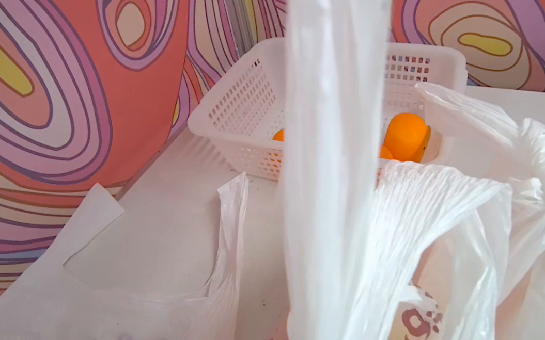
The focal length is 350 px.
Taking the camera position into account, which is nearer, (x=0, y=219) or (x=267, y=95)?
(x=0, y=219)

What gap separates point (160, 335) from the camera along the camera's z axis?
15.56 inches

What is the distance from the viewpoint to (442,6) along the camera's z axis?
1.973ft

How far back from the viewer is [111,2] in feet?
1.869

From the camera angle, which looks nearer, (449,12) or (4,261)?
(4,261)

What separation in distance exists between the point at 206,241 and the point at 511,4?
1.980ft

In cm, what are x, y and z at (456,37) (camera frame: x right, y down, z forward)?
(34.6, -23.1, 62.2)

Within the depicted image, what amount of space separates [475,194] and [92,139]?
22.14 inches

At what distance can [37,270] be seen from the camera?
0.462 metres

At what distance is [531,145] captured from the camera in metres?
0.211

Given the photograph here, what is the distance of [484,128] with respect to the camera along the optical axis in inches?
9.64

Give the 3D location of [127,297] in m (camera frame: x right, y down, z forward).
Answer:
(-0.174, 0.147, 0.439)

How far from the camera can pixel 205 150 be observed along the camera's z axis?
2.036 ft

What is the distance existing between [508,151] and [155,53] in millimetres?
594

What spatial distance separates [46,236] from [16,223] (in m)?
0.044

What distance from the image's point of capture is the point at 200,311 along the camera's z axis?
0.404m

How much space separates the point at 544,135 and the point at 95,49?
580 millimetres

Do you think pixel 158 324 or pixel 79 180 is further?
pixel 79 180

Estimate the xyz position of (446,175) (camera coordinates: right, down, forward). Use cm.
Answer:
(8.7, 0.2, 16.5)

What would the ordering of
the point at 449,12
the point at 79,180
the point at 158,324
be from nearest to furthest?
the point at 158,324
the point at 79,180
the point at 449,12

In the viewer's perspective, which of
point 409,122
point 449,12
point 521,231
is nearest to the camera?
point 521,231

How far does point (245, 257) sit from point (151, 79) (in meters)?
0.376

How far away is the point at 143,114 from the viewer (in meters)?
0.648
